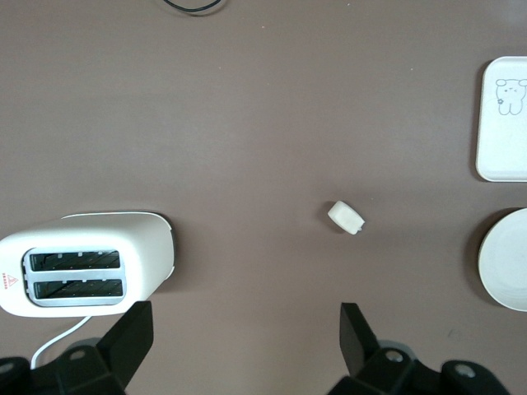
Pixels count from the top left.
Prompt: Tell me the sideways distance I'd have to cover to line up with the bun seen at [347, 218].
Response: Around 0.154 m to the right.

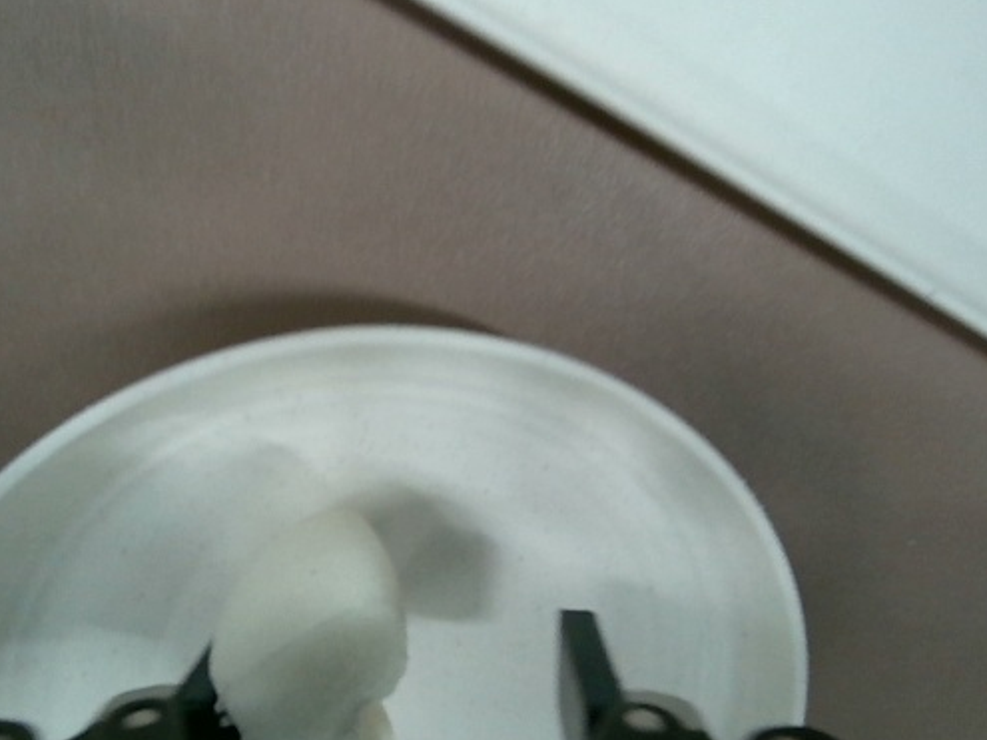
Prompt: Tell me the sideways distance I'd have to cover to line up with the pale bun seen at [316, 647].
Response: Around 0.013 m to the left.

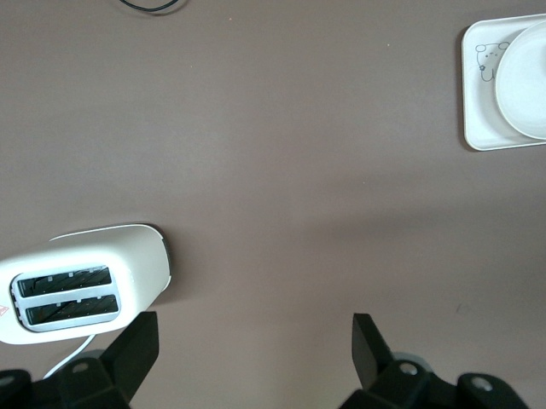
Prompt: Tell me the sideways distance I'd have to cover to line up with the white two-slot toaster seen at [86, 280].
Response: Around 0.277 m to the left.

